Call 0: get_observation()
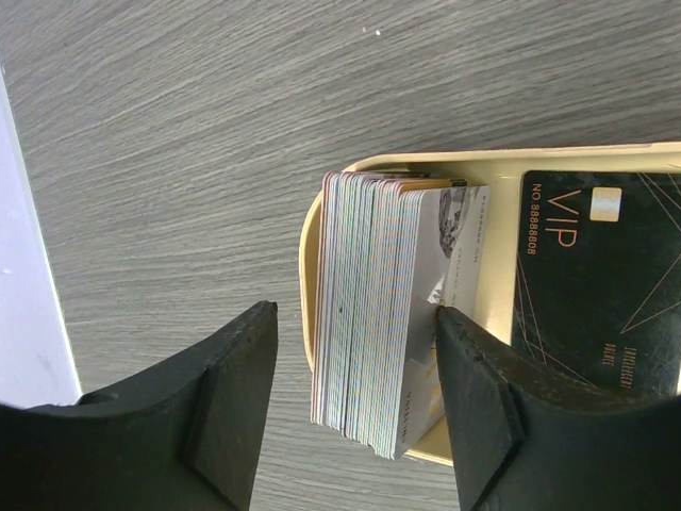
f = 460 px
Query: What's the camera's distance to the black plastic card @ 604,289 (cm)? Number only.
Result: 15.2
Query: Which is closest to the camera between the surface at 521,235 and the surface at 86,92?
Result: surface at 521,235
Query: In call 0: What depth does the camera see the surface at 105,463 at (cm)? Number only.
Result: 5.4
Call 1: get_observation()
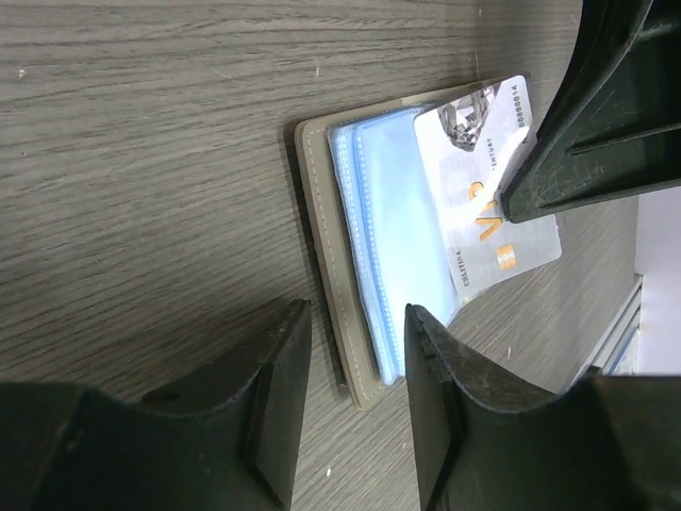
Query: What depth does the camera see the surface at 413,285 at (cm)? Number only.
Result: 17.8
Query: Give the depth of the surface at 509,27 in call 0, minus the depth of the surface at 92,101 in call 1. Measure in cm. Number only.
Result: 5.6
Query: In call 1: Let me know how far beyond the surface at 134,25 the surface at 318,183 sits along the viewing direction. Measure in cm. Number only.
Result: 3.9
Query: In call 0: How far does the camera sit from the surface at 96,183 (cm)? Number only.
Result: 29.7
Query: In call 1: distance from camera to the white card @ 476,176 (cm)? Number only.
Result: 19.5
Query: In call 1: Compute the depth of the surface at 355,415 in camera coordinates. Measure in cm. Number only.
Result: 18.1
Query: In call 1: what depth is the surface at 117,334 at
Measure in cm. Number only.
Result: 11.1
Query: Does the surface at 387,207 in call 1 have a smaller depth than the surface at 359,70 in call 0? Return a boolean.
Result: true
